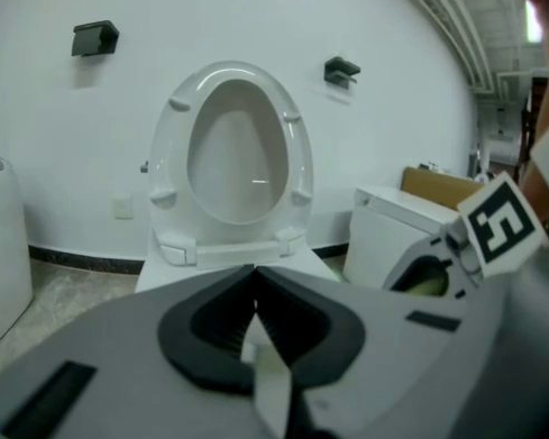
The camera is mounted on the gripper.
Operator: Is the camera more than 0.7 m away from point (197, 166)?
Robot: No.
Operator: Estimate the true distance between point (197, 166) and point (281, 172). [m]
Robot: 0.185
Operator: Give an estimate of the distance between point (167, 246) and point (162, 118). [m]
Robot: 0.246
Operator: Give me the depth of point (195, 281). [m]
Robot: 0.086
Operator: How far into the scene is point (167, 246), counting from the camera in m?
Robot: 0.280
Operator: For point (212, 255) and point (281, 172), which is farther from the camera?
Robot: point (281, 172)
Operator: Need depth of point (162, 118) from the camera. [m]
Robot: 0.239
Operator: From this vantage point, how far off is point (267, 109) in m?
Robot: 0.330
